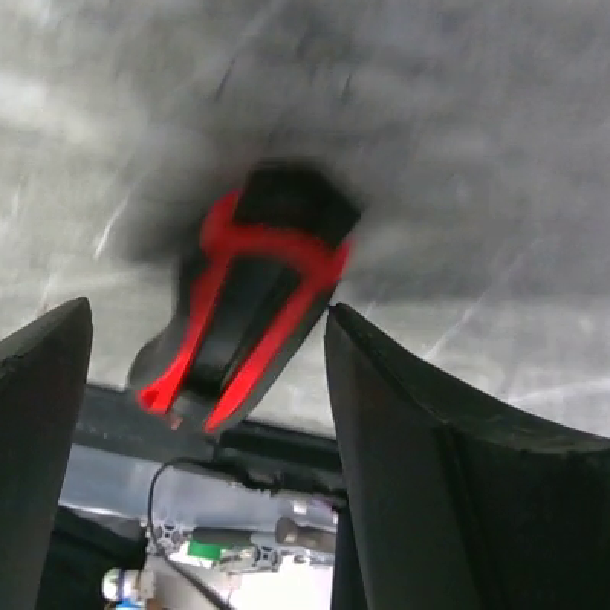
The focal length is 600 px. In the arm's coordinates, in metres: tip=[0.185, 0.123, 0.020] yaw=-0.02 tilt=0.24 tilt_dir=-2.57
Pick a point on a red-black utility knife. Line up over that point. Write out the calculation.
Red-black utility knife: pixel (263, 266)
Spot straight below the gripper: (204, 314)
Gap right in the picture ≈ 0.013 m
Gap up in the picture ≈ 0.031 m
Picture right, in the arm's axes = (cos(yaw), sin(yaw)) = (cos(-0.02), sin(-0.02)) = (1.000, -0.020)
Picture up, in the arm's axes = (-sin(yaw), cos(yaw)) = (0.020, 1.000)
Move = gap right × picture right + gap up × picture up = 0.013 × (1.000, -0.020) + 0.031 × (0.020, 1.000) = (0.014, 0.031) m
New position = tip + move = (0.185, 0.123) + (0.014, 0.031) = (0.199, 0.154) m
Distance to move = √(0.014² + 0.031²) = 0.034 m
Lined up already (within 0.02 m)? 0.034 ≥ 0.02, so no
